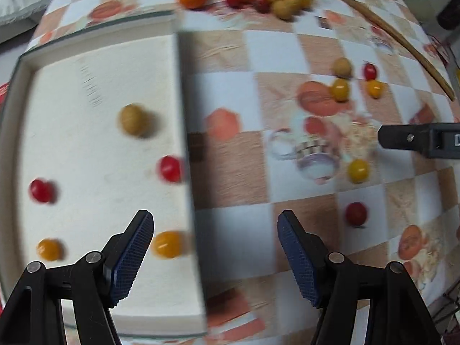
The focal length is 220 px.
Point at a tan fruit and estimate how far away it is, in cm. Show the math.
Position in the image: (133, 119)
Edge pixels: (122, 131), (144, 110)
Apparent span = sqrt((144 - 122)**2 + (131 - 110)**2) = 30 px
True span ~ 2.4 cm
Depth = focal length * true span / apparent span = 220 * 2.4 / 30 = 17.6 cm
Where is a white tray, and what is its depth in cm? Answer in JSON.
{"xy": [98, 54], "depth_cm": 21.0}
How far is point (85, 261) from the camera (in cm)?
6.6
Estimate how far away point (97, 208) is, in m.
0.168
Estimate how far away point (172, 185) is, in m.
0.177
